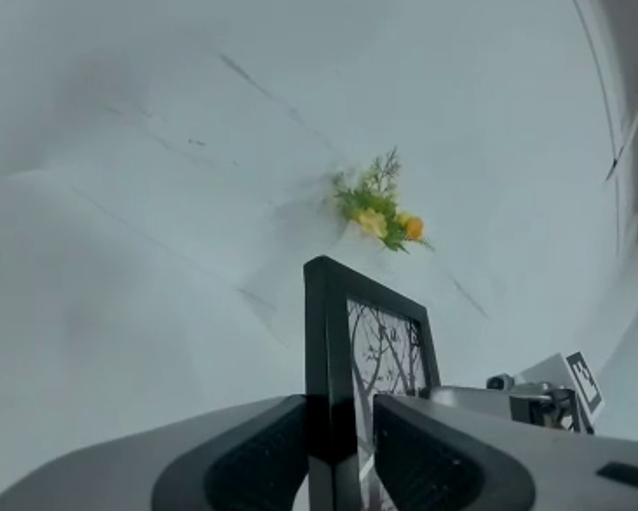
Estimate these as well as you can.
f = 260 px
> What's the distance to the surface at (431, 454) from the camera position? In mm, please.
65 millimeters
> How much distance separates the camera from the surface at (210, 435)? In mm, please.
69 millimeters
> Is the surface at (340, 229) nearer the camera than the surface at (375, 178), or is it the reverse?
the surface at (375, 178)
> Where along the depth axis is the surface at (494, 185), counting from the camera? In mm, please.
602 millimeters
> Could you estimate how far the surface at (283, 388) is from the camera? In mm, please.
319 millimeters
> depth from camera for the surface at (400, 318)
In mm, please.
147 millimeters
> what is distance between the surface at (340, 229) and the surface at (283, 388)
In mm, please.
308 millimeters
